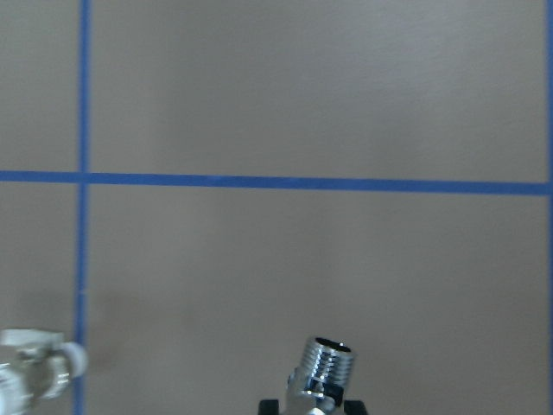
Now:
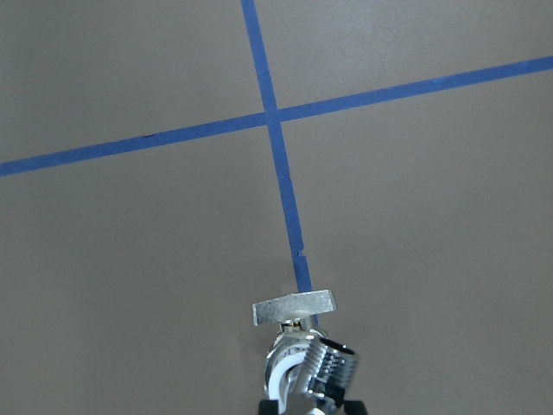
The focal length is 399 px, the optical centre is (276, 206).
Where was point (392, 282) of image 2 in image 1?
[142, 332]
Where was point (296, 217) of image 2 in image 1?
[84, 263]
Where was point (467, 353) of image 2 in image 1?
[183, 401]
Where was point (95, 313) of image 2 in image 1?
out of view
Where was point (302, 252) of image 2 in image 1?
[83, 292]
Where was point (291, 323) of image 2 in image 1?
[21, 352]
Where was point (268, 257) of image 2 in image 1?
[58, 288]
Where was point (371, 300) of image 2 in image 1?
[123, 341]
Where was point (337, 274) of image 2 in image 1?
[103, 315]
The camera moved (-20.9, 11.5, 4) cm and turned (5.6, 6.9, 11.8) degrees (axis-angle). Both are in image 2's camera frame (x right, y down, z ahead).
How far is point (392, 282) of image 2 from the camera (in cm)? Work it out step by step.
Match in image 1: (142, 332)
Lens distortion: small
Without the rotation = (142, 332) rotated by (-5.6, -6.9, -11.8) degrees = (116, 416)
Shift in x = 116 − 392 = -276 px
Pixels from centre = 116 − 276 = -160 px
Depth = (focal length × move right − pixels from centre × move ahead) / shift = (399 × (-20.9) − (-160) × 4) / (-276) = (-8339.1 − (-640)) / (-276) = -7699.1 / (-276) = 27.9 cm
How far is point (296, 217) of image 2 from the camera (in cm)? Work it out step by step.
Match in image 1: (84, 263)
Lens distortion: small
Without the rotation = (84, 263) rotated by (-5.6, -6.9, -11.8) degrees = (37, 356)
Shift in x = 37 − 296 = -259 px
Pixels from centre = 37 − 276 = -239 px
Depth = (focal length × move right − pixels from centre × move ahead) / shift = (399 × (-20.9) − (-239) × 4) / (-259) = (-8339.1 − (-956)) / (-259) = -7383.1 / (-259) = 28.5 cm
